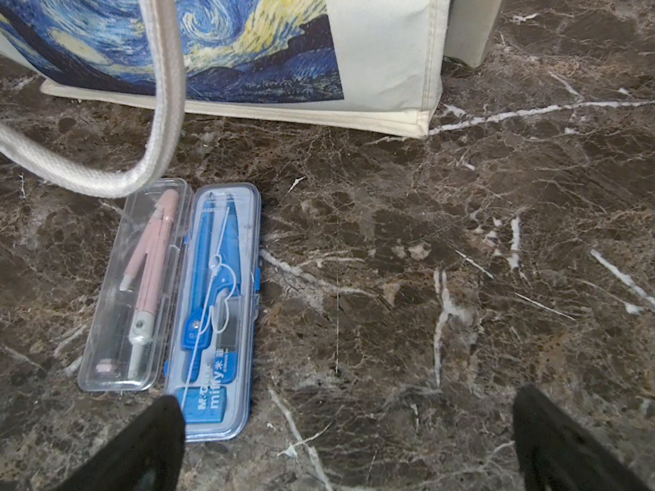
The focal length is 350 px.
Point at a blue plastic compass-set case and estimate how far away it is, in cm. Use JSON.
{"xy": [207, 312], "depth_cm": 22.6}
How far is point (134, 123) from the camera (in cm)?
31.5
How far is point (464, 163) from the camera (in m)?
0.288
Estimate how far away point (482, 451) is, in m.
0.204
